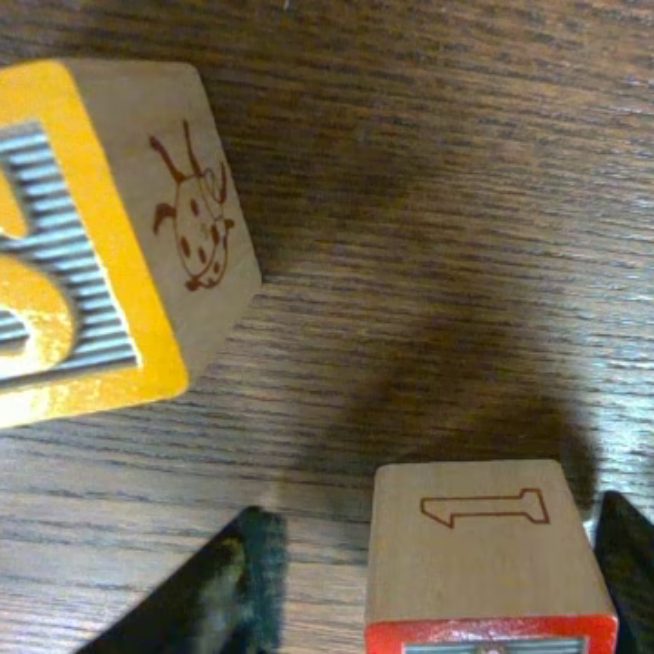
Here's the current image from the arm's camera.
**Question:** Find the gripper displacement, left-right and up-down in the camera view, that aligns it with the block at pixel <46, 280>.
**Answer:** 32 mm to the left and 53 mm up

